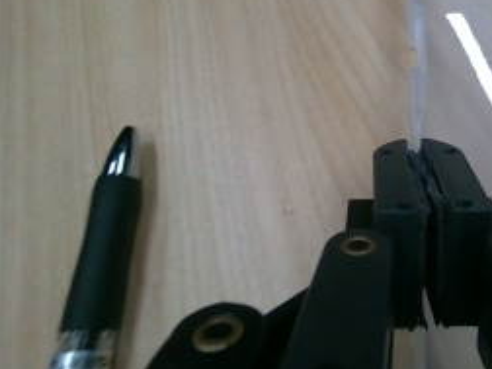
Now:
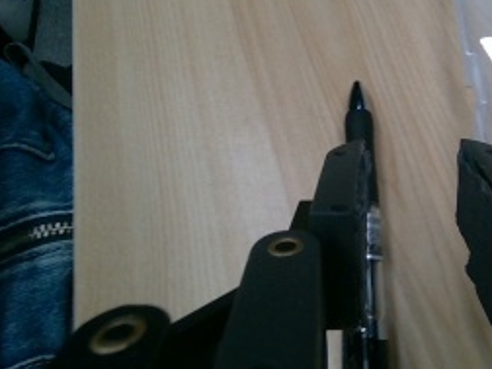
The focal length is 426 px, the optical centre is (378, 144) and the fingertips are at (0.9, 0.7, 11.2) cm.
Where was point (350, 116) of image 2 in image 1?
[100, 183]
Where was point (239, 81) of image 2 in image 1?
out of view
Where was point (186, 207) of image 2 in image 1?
out of view
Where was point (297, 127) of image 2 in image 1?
[43, 188]
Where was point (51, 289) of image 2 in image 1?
out of view
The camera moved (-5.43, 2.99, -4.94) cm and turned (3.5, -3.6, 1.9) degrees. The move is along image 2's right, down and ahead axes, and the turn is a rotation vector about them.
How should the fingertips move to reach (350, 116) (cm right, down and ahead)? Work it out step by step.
Match in image 1: (100, 183)
Lens distortion: small
With the camera's turn undone = (100, 183) rotated by (-3.5, 3.6, -1.9) degrees = (137, 216)
Disparity in x = 137 − 350 = -213 px
Pixels from centre = 137 − 378 = -241 px
Depth = (focal length × move right − pixels from centre × move ahead) / disparity = (426 × (-5.43) − (-241) × (-4.94)) / (-213) = (-2313.18 − 1190.54) / (-213) = -3503.72 / (-213) = 16.4 cm
Right of the camera = (x − centre x) × depth / focal length = (350 − 378) × 16.4 / 426 = -1.1 cm
Down from the camera = (y − centre y) × depth / focal length = (116 − 144) × 16.4 / 426 = -1.1 cm
From the fingertips = (right, down, depth) − fingertips = (-1.1, -1.1, 16.4) − (0.9, 0.7, 11.2) = (-2.0, -1.8, 5.2) cm
Would the fingertips close on that exact spot? no
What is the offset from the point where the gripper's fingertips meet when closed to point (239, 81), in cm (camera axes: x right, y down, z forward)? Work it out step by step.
Match in image 1: out of view, so can't triangulate
Depth ≈ 19.0 cm
Right of the camera = (x − centre x) × depth / focal length = (239 − 378) × 19.0 / 426 = -6.2 cm
Down from the camera = (y − centre y) × depth / focal length = (81 − 144) × 19.0 / 426 = -2.8 cm
From the fingertips = (right, down, depth) − fingertips = (-6.2, -2.8, 19.0) − (0.9, 0.7, 11.2) = (-7.1, -3.5, 7.8) cm
Would the fingertips close on that exact spot? no
